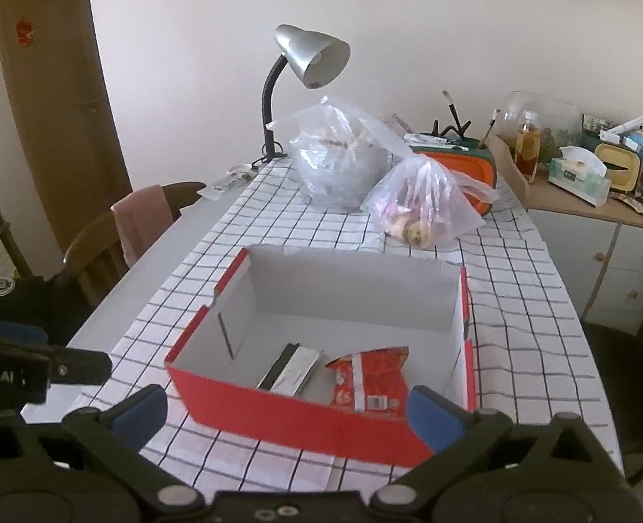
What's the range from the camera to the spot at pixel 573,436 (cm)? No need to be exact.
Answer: 7 cm
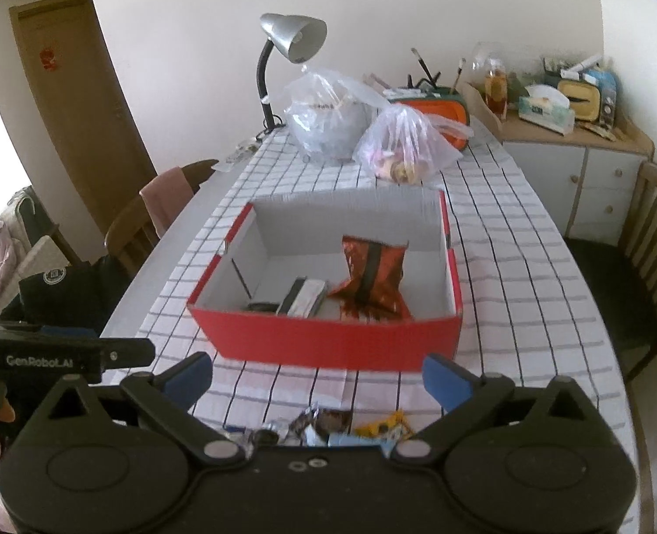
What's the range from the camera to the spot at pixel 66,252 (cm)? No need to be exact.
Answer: 149 cm
